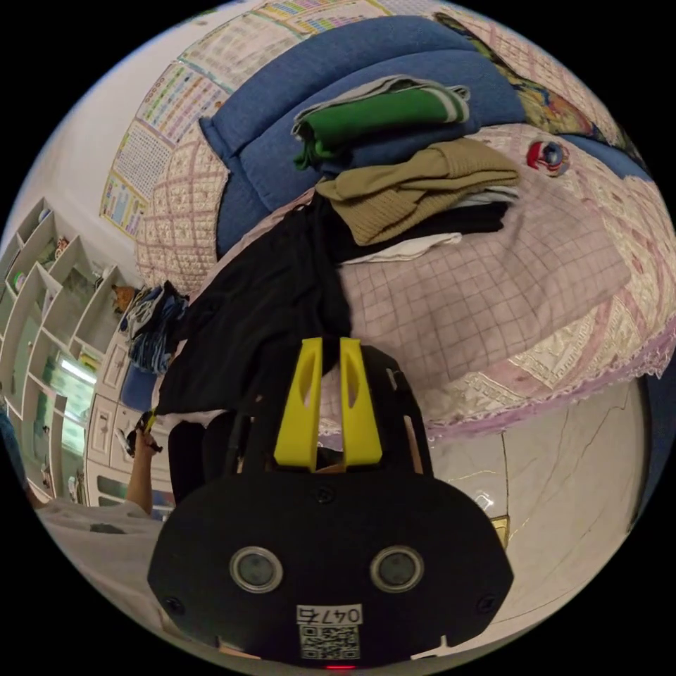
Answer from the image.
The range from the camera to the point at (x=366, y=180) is 18 cm.
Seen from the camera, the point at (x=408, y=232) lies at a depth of 23 cm.
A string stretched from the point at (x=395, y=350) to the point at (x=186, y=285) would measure 122 cm.
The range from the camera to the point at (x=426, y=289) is 21 cm.
